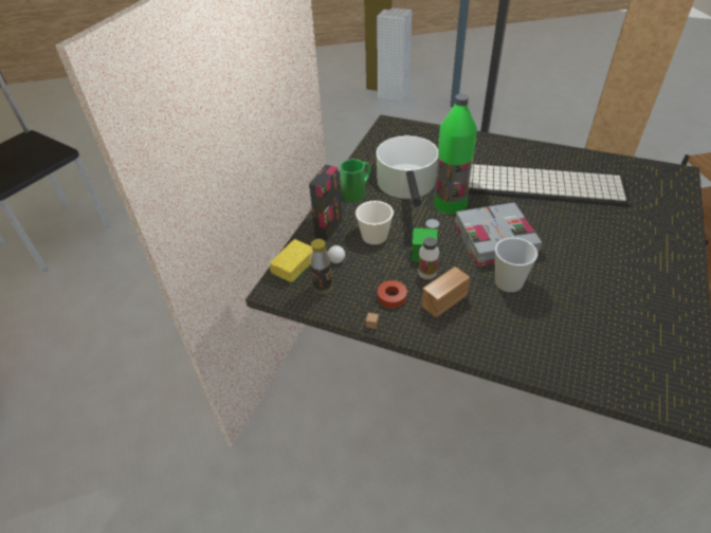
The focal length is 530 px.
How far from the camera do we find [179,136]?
122.1 centimetres

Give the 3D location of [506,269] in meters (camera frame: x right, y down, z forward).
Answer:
(0.327, 0.006, 1.153)

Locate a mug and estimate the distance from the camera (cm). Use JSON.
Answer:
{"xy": [353, 180], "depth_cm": 141.2}

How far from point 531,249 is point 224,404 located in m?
1.12

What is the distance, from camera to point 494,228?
1295 millimetres

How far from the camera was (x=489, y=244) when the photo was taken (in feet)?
4.12

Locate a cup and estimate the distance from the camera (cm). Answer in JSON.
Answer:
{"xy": [375, 216], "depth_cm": 136.1}

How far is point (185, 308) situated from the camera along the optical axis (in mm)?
1412

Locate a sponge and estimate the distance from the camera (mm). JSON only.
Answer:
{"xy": [291, 261], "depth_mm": 1247}

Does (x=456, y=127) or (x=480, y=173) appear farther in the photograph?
(x=480, y=173)

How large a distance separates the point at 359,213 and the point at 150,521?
1241 millimetres

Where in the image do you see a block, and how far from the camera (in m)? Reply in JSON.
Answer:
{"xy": [444, 291], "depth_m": 1.135}

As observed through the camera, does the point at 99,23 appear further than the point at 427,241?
No

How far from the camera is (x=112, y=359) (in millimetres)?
2190

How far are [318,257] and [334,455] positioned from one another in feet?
3.23

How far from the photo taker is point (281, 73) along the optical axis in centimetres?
158.3

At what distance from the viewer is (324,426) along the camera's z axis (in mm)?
1939

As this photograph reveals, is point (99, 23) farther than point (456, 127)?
No

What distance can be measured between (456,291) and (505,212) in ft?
1.01

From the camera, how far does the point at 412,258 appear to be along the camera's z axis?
128.4cm

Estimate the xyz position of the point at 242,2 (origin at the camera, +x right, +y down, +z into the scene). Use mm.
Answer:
(-281, -658, 1321)
